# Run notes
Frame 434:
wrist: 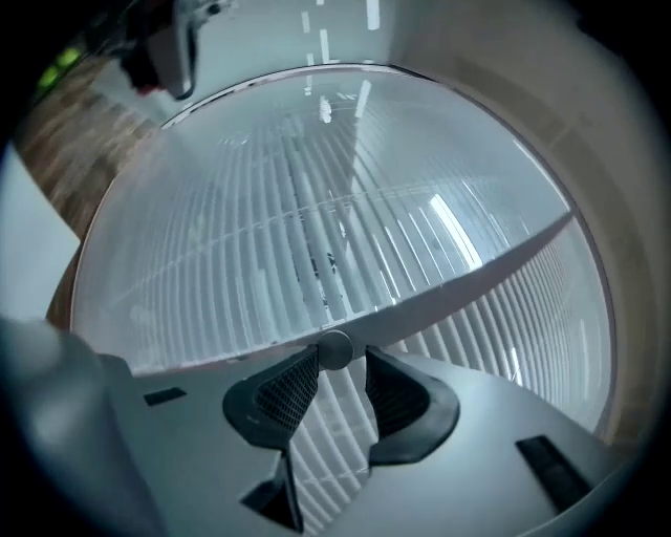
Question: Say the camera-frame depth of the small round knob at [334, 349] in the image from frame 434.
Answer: 112 millimeters

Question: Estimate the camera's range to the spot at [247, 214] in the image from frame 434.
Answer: 193 millimeters

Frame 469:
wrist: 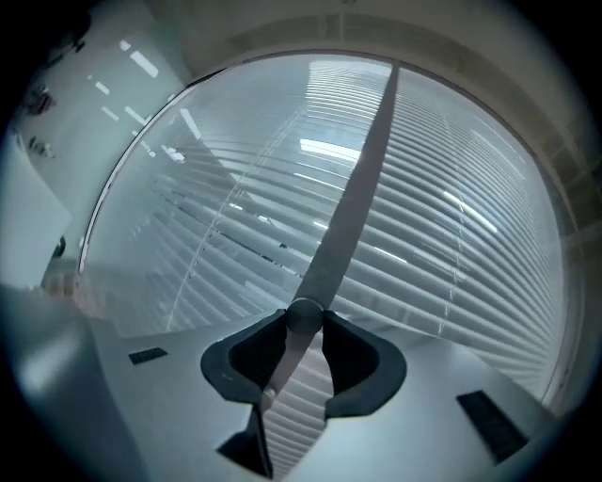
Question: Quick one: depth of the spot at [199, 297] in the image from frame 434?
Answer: 156 millimeters

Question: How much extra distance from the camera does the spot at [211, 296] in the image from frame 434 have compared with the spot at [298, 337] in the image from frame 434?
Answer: 21 millimeters

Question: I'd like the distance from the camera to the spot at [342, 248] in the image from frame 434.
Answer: 171 millimeters

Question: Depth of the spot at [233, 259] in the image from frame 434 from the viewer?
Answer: 171 millimeters

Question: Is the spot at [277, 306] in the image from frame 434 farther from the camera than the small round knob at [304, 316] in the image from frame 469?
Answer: Yep

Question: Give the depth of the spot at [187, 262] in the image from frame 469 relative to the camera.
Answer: 166 millimeters

